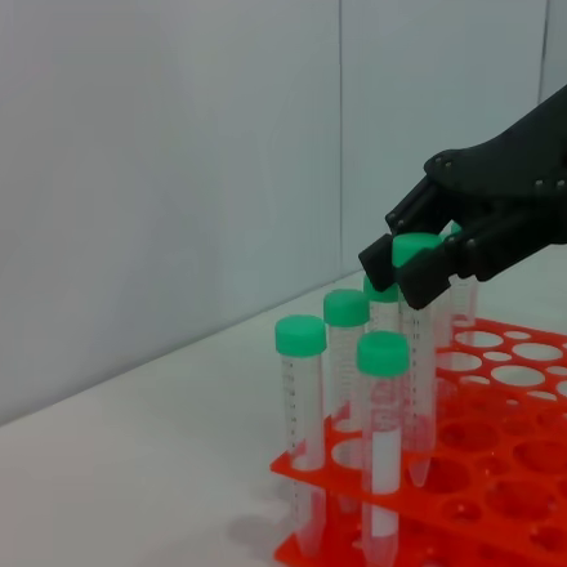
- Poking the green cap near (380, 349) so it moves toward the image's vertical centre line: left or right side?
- Right
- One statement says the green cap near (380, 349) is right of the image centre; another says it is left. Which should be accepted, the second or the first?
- The first
